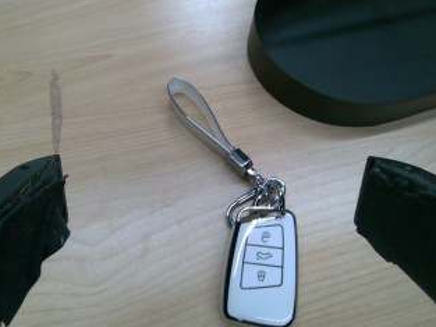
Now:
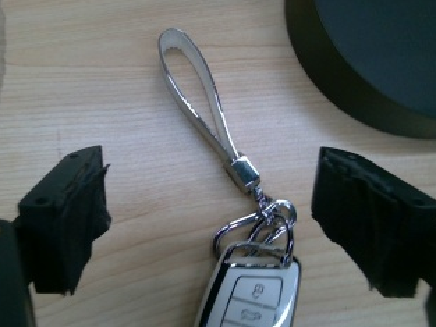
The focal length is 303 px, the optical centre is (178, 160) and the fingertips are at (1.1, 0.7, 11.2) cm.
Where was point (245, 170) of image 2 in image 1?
[240, 156]
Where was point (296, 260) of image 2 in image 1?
[289, 212]
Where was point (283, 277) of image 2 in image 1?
[282, 224]
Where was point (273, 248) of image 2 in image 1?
[271, 207]
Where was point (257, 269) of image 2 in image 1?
[261, 221]
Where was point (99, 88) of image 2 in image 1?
[129, 124]
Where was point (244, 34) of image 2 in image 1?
[224, 78]
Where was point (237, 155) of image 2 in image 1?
[233, 149]
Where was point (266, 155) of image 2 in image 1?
[255, 151]
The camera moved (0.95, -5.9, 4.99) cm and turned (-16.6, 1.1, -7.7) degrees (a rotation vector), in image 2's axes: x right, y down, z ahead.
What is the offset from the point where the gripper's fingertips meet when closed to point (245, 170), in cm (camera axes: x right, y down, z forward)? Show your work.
Match in image 1: (240, 156)
Lens distortion: small
With the camera's turn undone = (240, 156) rotated by (16.6, -1.1, 7.7) degrees = (243, 74)
Disparity in y = 74 − 170 = -96 px
Pixels from centre = 74 − 160 = -86 px
Depth = (focal length × move down − pixels from centre × move ahead) / disparity = (303 × (-5.9) − (-86) × 4.99) / (-96) = (-1787.7 − (-429.14)) / (-96) = -1358.56 / (-96) = 14.2 cm
Right of the camera = (x − centre x) × depth / focal length = (245 − 178) × 14.2 / 303 = 3.1 cm
Down from the camera = (y − centre y) × depth / focal length = (170 − 160) × 14.2 / 303 = 0.5 cm
Offset = (right, down, depth) − fingertips = (3.1, 0.5, 14.2) − (1.1, 0.7, 11.2) = (2.0, -0.2, 3.0) cm
Would the fingertips close on that exact spot? no
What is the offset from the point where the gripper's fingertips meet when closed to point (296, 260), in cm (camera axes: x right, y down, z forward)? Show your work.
Match in image 1: (289, 212)
Lens distortion: small
With the camera's turn undone = (289, 212) rotated by (16.6, -1.1, 7.7) degrees = (279, 138)
Disparity in y = 138 − 260 = -122 px
Pixels from centre = 138 − 160 = -22 px
Depth = (focal length × move down − pixels from centre × move ahead) / disparity = (303 × (-5.9) − (-22) × 4.99) / (-122) = (-1787.7 − (-109.78)) / (-122) = -1677.92 / (-122) = 13.8 cm
Right of the camera = (x − centre x) × depth / focal length = (296 − 178) × 13.8 / 303 = 5.4 cm
Down from the camera = (y − centre y) × depth / focal length = (260 − 160) × 13.8 / 303 = 4.6 cm
Offset = (right, down, depth) − fingertips = (5.4, 4.6, 13.8) − (1.1, 0.7, 11.2) = (4.3, 3.9, 2.6) cm
Would the fingertips close on that exact spot? no
